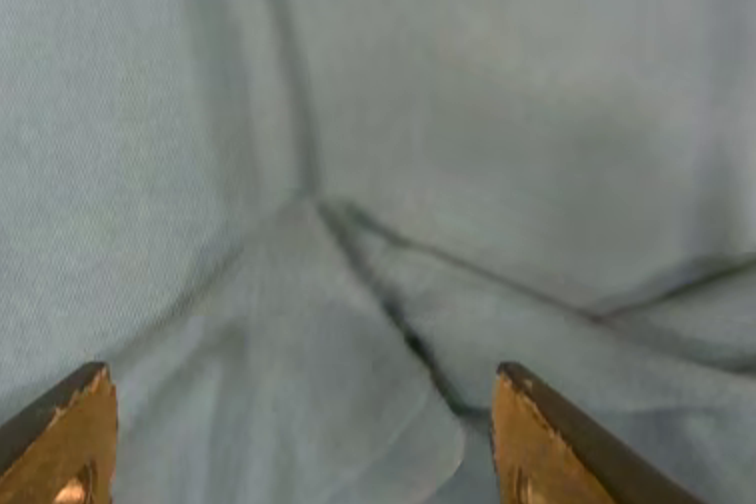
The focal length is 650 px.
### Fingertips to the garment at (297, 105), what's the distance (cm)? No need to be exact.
about 13 centimetres

